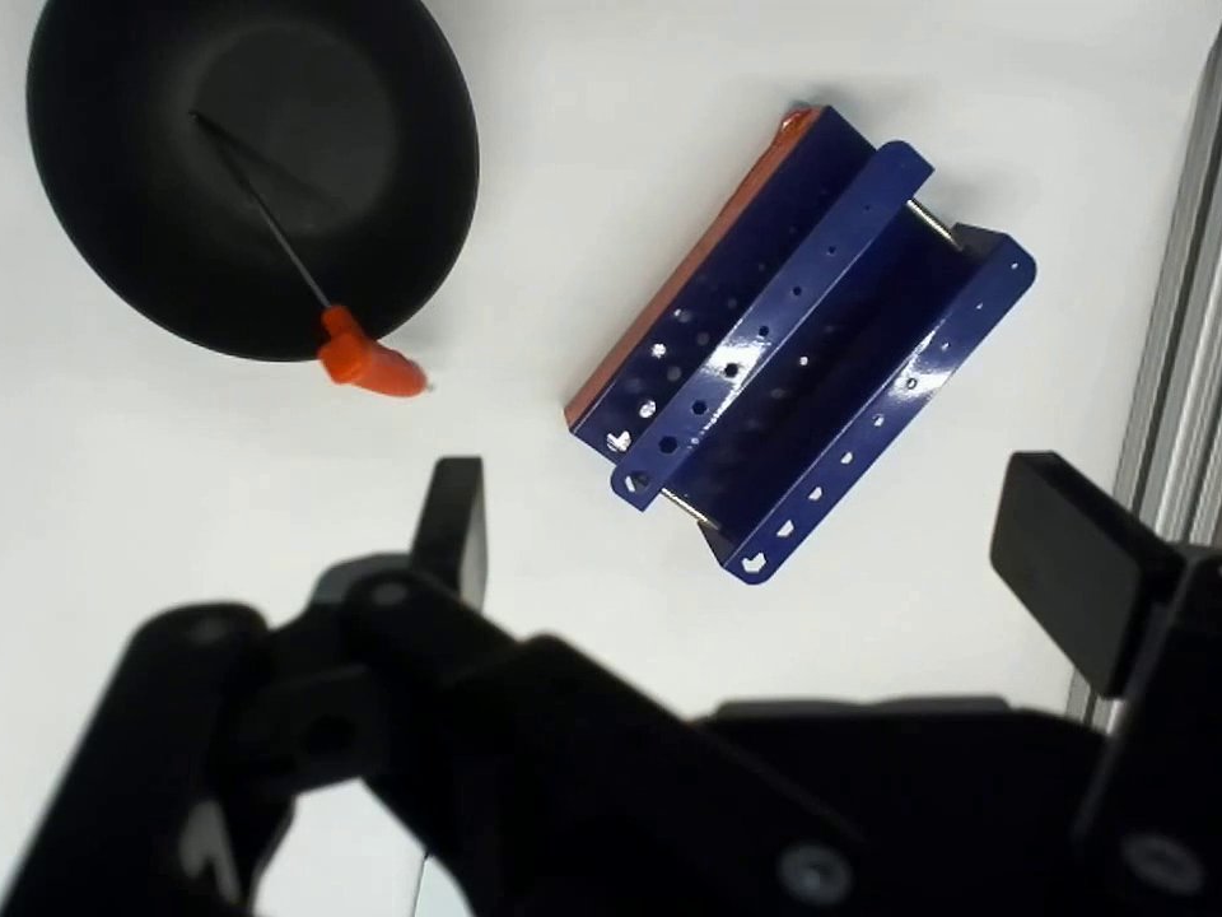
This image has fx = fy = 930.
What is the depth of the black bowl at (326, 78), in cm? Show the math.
Actual size: about 17.3 cm
Edge pixels: (42, 180), (476, 180)
Apparent size = 476 - 42 = 434 px
Distance from the camera = focal length * actual size / apparent size = 930 * 17.3 / 434 = 37.1 cm
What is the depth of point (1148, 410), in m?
0.513
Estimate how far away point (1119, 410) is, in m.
0.521
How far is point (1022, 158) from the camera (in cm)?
47.0
